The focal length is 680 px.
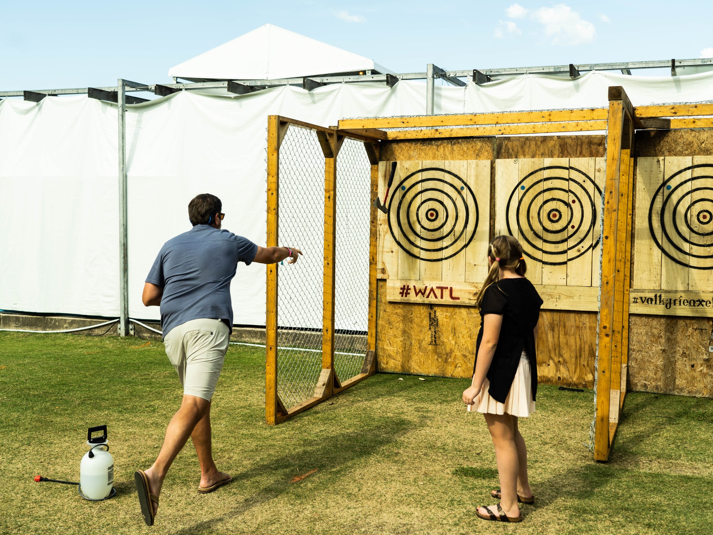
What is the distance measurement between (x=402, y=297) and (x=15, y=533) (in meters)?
4.10

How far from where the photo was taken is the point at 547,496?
3608mm

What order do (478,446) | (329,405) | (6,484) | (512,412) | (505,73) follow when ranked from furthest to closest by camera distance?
(505,73) → (329,405) → (478,446) → (6,484) → (512,412)

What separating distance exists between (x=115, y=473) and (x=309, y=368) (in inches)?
124

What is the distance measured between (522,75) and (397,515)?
5232 mm

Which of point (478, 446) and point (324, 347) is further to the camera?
point (324, 347)

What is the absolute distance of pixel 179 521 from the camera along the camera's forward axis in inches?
129

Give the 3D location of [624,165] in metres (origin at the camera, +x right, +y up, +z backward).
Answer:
(2.04, 0.77, -5.16)

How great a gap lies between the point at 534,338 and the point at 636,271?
3.06 m

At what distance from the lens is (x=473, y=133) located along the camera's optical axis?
627cm

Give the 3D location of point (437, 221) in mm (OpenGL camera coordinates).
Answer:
(771, 436, -6499)

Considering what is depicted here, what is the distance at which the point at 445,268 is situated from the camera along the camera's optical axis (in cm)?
649

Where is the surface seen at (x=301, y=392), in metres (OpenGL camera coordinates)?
(-0.47, -1.07, -5.82)

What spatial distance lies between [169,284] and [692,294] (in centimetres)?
437

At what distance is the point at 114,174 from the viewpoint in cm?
848

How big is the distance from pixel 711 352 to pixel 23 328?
26.6ft

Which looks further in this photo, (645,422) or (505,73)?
(505,73)

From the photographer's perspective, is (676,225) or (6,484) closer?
(6,484)

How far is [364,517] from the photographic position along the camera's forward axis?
11.0ft

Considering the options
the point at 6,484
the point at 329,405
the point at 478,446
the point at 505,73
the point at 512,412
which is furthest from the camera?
the point at 505,73

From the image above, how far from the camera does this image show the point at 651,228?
19.0 ft

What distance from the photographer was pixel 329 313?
5778mm

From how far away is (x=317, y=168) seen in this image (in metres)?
8.06
